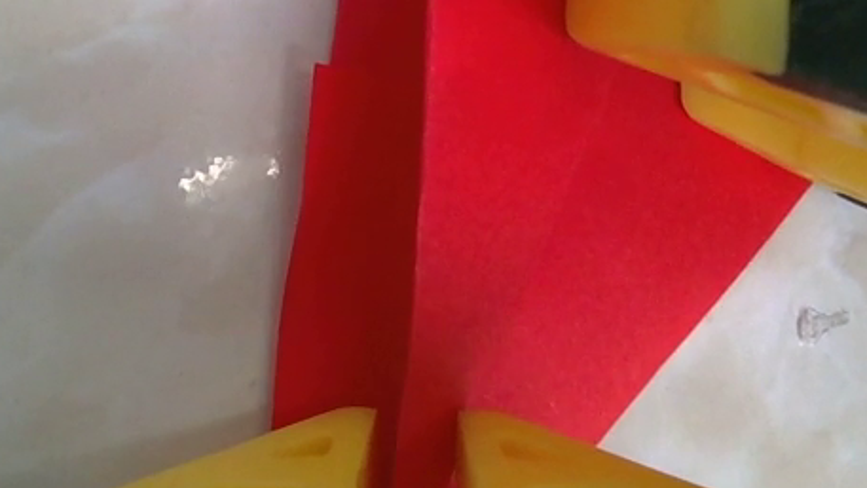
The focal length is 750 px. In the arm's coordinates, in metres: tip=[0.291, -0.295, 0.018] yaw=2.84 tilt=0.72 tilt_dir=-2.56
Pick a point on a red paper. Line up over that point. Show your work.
Red paper: at (568, 225)
Where the gripper would land: (421, 442)
Offset right in the image ≈ 0.024 m
Offset up in the image ≈ 0.027 m
Image right, in the arm's axes = (cos(yaw), sin(yaw)) = (cos(2.84), sin(2.84)) = (-0.955, 0.297)
Image up, in the arm's axes = (-sin(yaw), cos(yaw)) = (-0.297, -0.955)
Move = offset right · image right + offset up · image up = 0.024 · (-0.955, 0.297) + 0.027 · (-0.297, -0.955) = (-0.031, -0.019) m
Target = tip + move = (0.291, -0.295) + (-0.031, -0.019) = (0.260, -0.314) m
Length of the move = √((-0.031)² + (-0.019)²) = 0.036 m
Lined up to begin with (within 0.02 m)? 0.036 ≥ 0.02, so no
